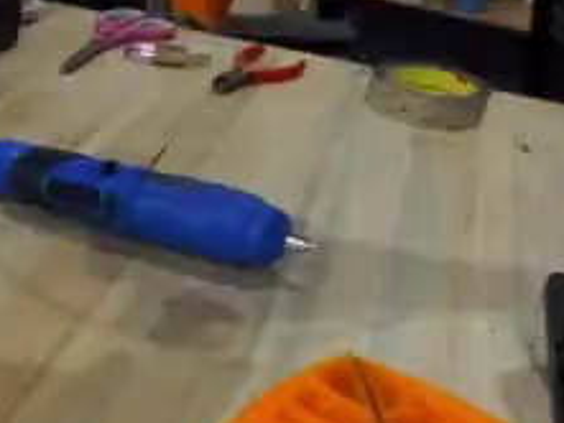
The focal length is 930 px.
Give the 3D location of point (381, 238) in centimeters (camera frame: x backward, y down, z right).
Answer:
(-64.0, 1.9, 6.5)

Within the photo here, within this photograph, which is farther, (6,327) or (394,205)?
(394,205)

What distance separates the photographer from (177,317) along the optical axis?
0.51m

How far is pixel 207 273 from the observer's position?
1.828 ft

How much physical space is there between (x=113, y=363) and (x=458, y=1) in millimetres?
1661

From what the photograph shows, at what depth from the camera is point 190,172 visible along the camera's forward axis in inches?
26.84

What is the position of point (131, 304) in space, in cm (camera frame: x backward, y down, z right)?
(-51.0, 5.1, -8.4)

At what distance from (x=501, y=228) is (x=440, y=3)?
1.38 metres

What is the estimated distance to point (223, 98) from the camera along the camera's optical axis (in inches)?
33.06

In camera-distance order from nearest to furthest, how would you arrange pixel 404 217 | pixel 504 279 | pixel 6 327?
1. pixel 6 327
2. pixel 504 279
3. pixel 404 217

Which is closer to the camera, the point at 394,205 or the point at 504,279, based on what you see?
the point at 504,279

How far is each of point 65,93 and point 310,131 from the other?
0.21m

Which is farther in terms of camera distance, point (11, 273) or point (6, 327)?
point (11, 273)

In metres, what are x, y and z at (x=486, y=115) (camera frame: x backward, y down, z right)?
(-0.898, -0.084, 0.180)

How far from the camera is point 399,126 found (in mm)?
841

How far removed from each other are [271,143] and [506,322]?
26.4 centimetres

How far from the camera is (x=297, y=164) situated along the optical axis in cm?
72.9

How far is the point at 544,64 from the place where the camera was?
1.59 metres

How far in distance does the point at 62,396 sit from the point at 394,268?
9.90 inches

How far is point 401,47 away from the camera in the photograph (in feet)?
6.73

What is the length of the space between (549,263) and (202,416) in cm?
30.6

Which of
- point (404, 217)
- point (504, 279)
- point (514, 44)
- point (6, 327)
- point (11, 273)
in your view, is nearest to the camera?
point (6, 327)

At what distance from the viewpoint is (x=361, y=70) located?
971 mm
